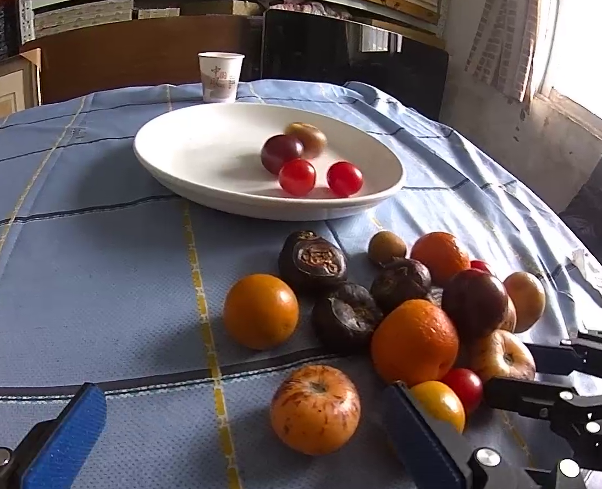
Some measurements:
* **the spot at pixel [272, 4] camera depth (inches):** 47.9
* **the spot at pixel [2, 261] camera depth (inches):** 7.0
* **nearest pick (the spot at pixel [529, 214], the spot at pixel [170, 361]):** spot at pixel [170, 361]
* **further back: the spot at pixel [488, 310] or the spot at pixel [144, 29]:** spot at pixel [144, 29]
